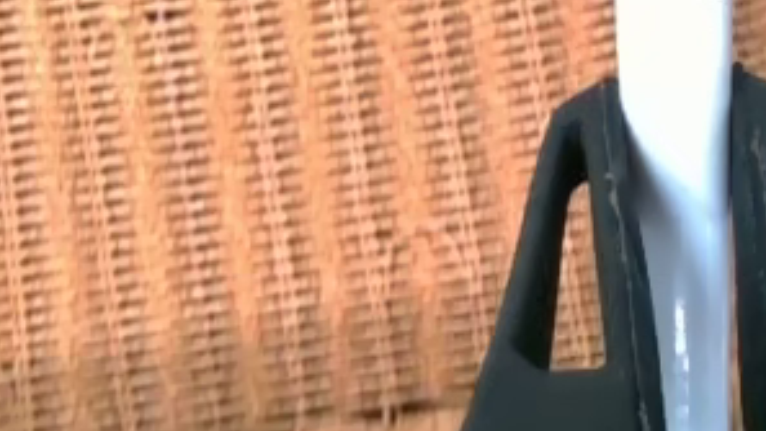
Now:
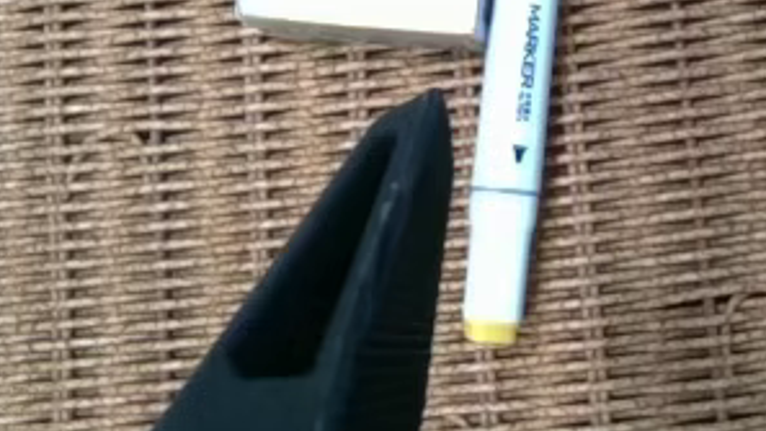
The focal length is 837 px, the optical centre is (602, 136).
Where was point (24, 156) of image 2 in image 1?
[49, 41]
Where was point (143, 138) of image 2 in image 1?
[151, 18]
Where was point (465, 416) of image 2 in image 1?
[446, 225]
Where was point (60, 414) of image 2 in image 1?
[104, 252]
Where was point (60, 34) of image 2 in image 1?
out of view
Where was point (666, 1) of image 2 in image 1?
out of view
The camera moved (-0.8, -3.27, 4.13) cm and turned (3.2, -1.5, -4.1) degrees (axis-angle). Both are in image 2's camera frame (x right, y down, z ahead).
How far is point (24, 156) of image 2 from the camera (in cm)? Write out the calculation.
Same point in image 1: (49, 41)
Lens distortion: small
With the camera's turn undone = (49, 41) rotated by (-3.2, 1.5, 4.1) degrees = (89, 52)
Parallax in y = 52 - 156 = -104 px
Pixels from centre = 52 - 136 = -84 px
Depth = (focal length · move down - pixels from centre · move ahead) / parallax = (837 · (-3.27) - (-84) · 4.13) / (-104) = (-2736.99 - (-346.92)) / (-104) = -2390.07 / (-104) = 23.0 cm
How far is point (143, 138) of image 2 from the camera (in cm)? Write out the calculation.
Same point in image 1: (151, 18)
Lens distortion: small
With the camera's turn undone = (151, 18) rotated by (-3.2, 1.5, 4.1) degrees = (190, 36)
Parallax in y = 36 - 138 = -102 px
Pixels from centre = 36 - 136 = -100 px
Depth = (focal length · move down - pixels from centre · move ahead) / parallax = (837 · (-3.27) - (-100) · 4.13) / (-102) = (-2736.99 - (-413)) / (-102) = -2323.99 / (-102) = 22.8 cm
